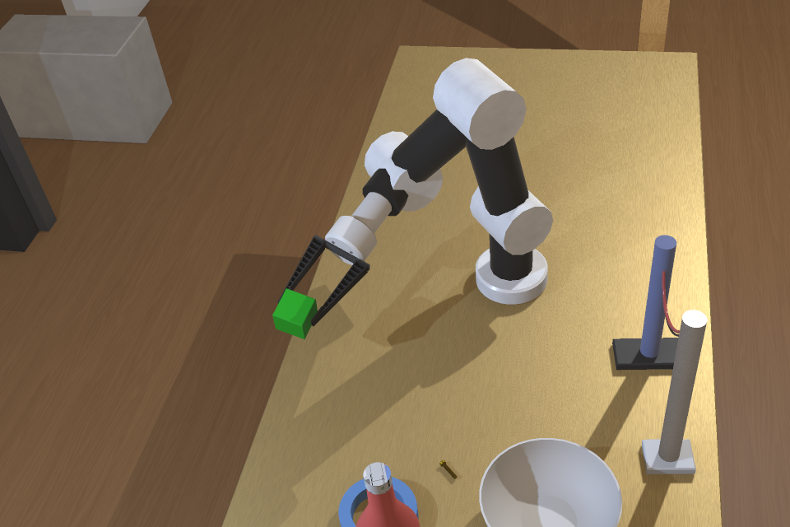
- distance from the point at (399, 493) to the block at (295, 314): 0.3 meters
- more remote of the point at (123, 19) and the point at (676, 455): The point at (123, 19)
- the block at (295, 314) depth (from camera): 1.4 meters
- deeper of the point at (399, 493) and the point at (276, 285): The point at (276, 285)
